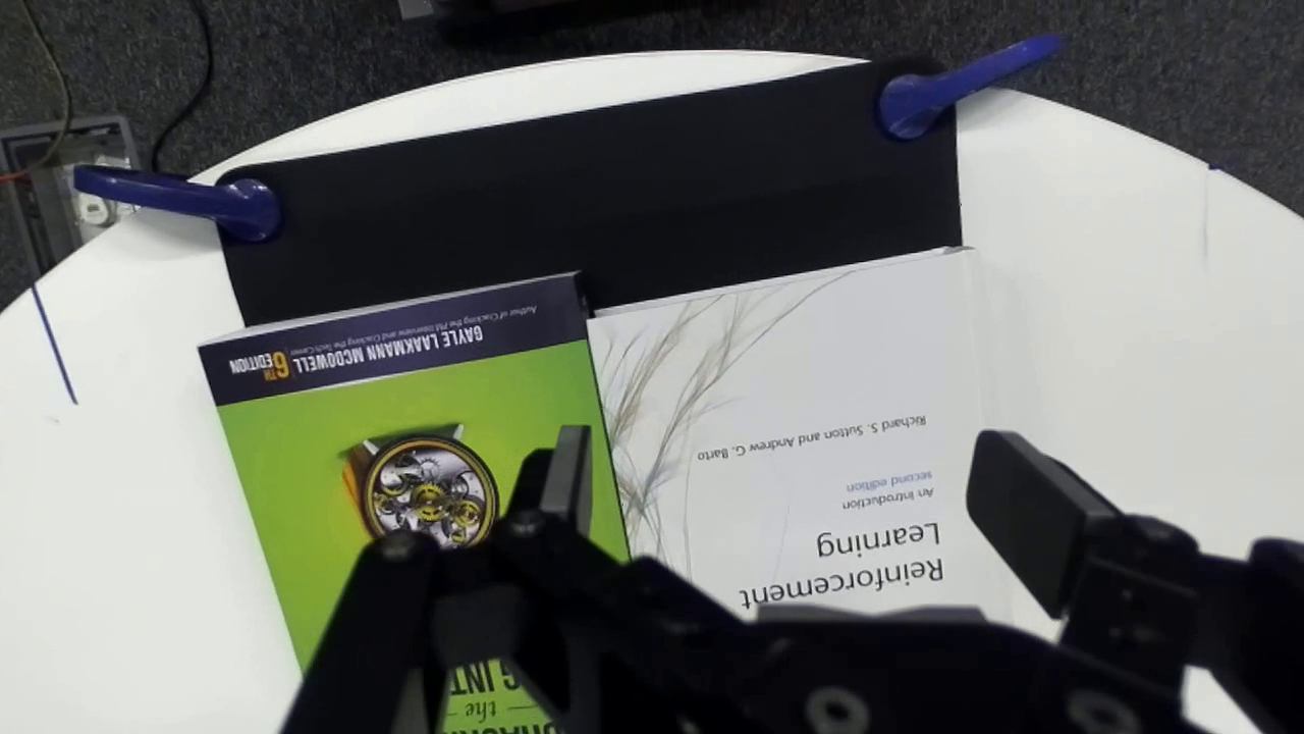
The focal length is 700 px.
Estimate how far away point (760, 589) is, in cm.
34.5
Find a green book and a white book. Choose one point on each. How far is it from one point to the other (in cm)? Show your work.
Green book: at (391, 404), depth ≈ 32.2 cm
White book: at (790, 385), depth ≈ 32.7 cm
Difference in the image plane ≈ 18.5 cm
Depth difference = 32.7 - 32.2 = 0.5 cm
Total distance = √(difference in the image plane² + depth difference²) = √(18.5² + 0.5²) = 18.5 cm
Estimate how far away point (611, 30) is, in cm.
102.3
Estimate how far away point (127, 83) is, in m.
1.048
